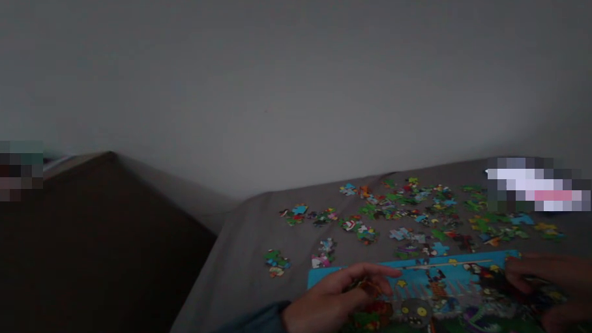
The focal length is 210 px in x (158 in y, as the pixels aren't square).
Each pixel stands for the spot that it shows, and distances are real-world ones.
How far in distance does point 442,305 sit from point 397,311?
5.5cm

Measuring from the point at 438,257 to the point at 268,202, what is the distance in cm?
37.3

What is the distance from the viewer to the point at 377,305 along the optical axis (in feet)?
0.71

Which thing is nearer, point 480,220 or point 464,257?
point 464,257

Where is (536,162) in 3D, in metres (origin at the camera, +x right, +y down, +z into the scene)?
(0.556, -0.018, 0.405)

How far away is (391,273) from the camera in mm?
199

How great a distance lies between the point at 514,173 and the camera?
1.107ft

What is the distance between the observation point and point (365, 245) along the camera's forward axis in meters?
0.31

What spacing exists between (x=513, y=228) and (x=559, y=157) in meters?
0.31

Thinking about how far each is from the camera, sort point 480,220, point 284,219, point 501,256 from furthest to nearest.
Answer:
point 284,219 > point 480,220 > point 501,256

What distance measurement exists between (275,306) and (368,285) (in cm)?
11.2

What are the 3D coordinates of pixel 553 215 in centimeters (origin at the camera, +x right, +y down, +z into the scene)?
(40.2, 9.8, 25.3)

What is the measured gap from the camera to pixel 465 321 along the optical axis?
0.554ft

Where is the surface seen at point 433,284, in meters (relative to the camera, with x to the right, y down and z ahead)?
(0.174, 0.201, 0.216)

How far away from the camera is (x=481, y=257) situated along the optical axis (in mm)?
228

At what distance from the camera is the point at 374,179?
445 millimetres

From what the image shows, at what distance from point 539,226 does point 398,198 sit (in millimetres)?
218

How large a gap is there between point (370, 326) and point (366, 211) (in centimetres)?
22.9

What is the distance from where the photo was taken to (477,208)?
304mm

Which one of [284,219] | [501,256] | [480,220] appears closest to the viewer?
[501,256]

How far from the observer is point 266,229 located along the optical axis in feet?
1.36
